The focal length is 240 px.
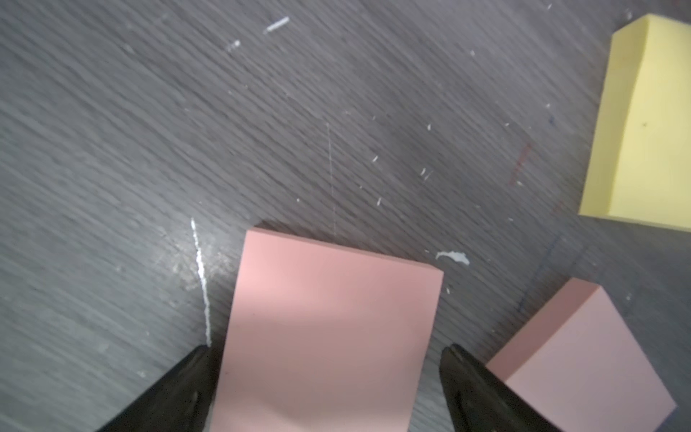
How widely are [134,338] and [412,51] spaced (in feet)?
0.477

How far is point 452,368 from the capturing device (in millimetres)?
86

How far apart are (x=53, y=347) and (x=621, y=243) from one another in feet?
0.778

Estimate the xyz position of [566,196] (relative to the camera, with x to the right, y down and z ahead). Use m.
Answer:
(0.097, -0.008, 0.111)

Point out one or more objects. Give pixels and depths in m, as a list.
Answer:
- table [150, 150]: 0.081 m

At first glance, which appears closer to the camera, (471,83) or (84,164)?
(84,164)

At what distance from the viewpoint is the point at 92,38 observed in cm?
7.6

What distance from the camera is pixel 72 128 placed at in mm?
77

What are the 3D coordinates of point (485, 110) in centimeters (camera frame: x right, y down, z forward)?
(5.7, -4.0, 10.2)

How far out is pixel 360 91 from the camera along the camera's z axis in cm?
9.3

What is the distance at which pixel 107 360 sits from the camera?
84 mm

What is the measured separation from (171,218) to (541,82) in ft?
0.508

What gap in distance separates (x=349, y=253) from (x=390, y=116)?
0.172 feet

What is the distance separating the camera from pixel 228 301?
0.294 ft

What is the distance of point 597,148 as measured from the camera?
0.360 feet

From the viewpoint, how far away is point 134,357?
0.086 meters

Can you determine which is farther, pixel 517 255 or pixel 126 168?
pixel 517 255

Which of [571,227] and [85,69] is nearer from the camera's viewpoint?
[85,69]
